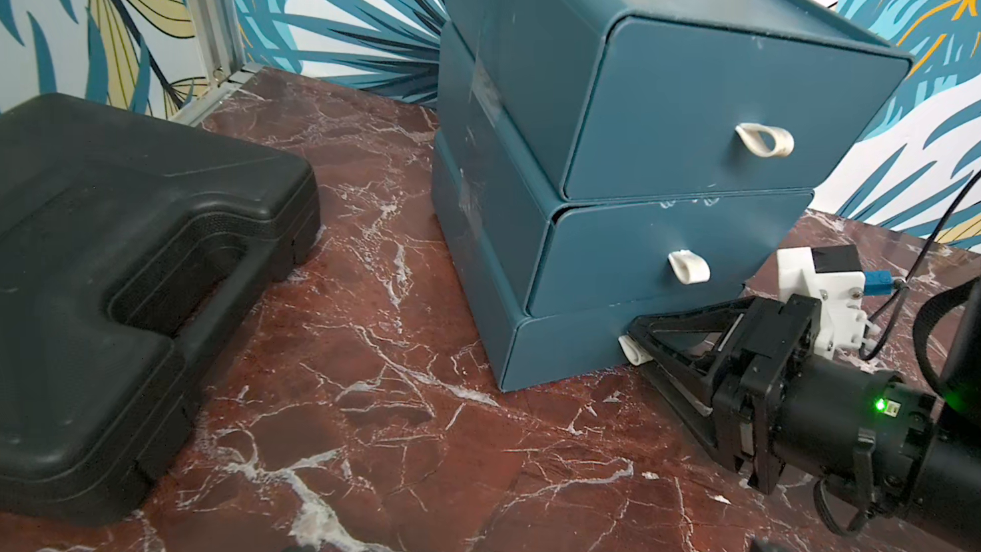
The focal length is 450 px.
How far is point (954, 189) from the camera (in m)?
0.623
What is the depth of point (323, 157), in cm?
43.7
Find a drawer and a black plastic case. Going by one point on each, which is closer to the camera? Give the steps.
Drawer: pixel (649, 48), depth ≈ 16.4 cm
Black plastic case: pixel (94, 234), depth ≈ 24.0 cm
Depths: 16.4 < 24.0
Closer: drawer
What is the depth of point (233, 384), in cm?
27.3
